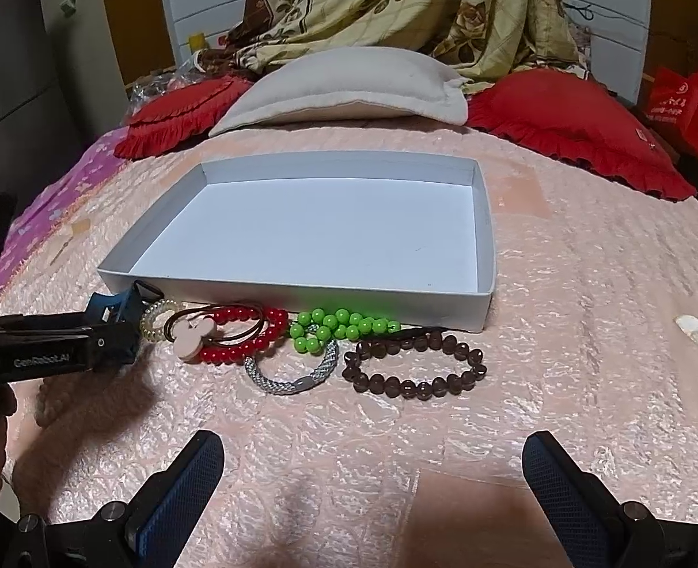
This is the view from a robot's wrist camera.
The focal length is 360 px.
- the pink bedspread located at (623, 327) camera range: 207 millimetres
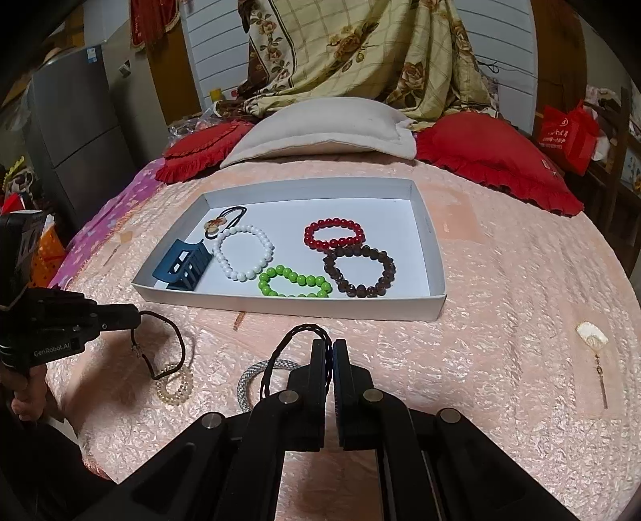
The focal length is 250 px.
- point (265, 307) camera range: 214 millimetres
